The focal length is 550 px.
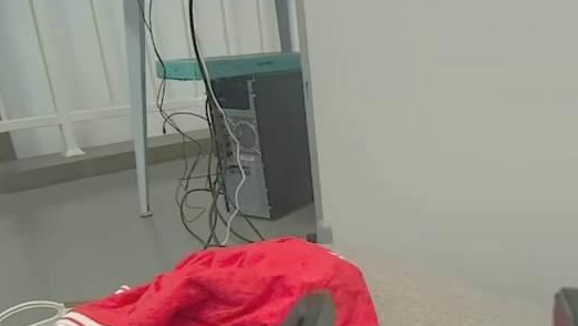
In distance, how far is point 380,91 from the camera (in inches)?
34.69

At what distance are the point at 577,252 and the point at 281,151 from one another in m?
0.988

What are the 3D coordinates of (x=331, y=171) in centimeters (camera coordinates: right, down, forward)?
(7.6, 1.4, 101.7)

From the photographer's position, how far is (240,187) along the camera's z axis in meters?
1.529

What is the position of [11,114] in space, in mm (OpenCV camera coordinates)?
(-793, -125, 1906)

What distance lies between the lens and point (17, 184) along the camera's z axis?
6.347 feet

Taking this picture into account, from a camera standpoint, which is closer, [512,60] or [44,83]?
[512,60]

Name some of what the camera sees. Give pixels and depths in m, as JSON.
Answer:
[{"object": "garment", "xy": [216, 318], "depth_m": 0.383}]

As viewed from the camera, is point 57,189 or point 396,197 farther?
point 57,189

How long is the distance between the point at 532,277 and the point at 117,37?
5.476 feet

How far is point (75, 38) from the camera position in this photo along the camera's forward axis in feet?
6.482

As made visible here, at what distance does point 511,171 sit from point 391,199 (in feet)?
0.800

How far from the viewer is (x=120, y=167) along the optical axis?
6.759 feet

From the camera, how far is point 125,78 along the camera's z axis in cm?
204.9

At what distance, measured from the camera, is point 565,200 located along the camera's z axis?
63.5cm

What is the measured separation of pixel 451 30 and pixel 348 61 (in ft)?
0.709

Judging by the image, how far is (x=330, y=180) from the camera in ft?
3.337
